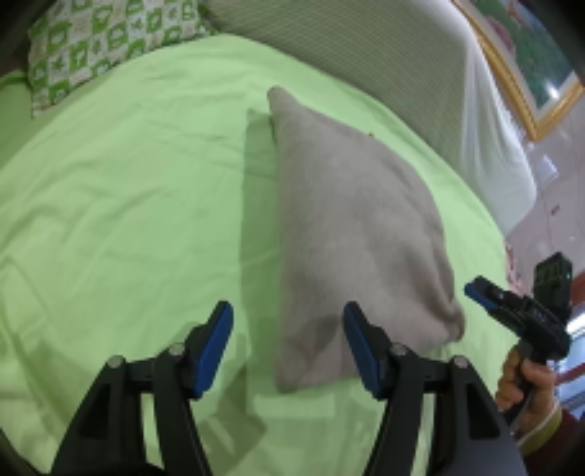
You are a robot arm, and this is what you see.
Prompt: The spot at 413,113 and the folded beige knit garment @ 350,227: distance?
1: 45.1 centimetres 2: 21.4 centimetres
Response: 1

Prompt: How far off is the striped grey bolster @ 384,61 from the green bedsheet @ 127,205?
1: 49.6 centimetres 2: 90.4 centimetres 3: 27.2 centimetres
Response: 1

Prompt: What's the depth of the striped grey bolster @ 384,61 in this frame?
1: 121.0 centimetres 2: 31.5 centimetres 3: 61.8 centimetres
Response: 2

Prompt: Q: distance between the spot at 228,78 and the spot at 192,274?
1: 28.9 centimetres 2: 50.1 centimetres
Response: 1

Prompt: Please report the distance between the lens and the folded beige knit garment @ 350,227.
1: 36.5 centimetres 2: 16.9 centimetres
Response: 2

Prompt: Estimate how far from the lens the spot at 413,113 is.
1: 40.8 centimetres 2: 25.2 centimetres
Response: 1

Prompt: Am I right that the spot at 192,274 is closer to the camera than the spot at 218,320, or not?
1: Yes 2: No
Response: 2

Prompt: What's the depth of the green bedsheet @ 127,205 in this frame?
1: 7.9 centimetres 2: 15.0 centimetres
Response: 2

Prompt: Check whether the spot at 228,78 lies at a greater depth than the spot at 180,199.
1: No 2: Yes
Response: 2

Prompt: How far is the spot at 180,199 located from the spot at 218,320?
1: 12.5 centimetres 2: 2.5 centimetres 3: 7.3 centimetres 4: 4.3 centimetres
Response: 1

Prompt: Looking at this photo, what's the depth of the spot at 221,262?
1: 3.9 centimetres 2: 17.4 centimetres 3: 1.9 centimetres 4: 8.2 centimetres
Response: 2

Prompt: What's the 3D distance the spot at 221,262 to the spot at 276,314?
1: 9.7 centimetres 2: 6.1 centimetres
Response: 2

